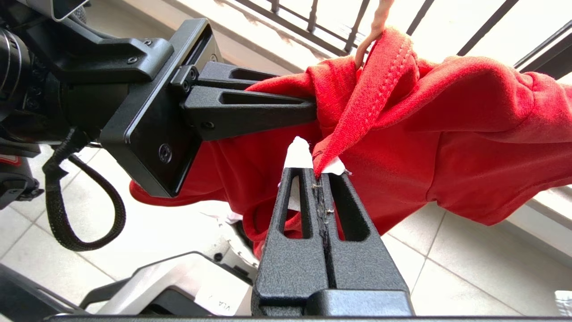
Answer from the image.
Q1. Depth check: which is nearer the camera, point (x=547, y=238) or point (x=61, y=129)?
A1. point (x=61, y=129)

Q2. Estimate the true distance between point (x=547, y=238) and point (x=210, y=113). Measure in metres. No need to be exact. Just the number.
A2. 1.27

Q3. Report the depth value at point (x=344, y=17). Measure in metres. No need to be exact. Just the number.
A3. 0.89

Q4. Point (x=158, y=305) closer than point (x=536, y=239)? Write 1 for yes and 0 for no.
A4. 1

Q5. What is the Euclidean distance between point (x=344, y=17) and point (x=536, y=239), in metres? No need to be exact. Just the number.
A5. 1.01

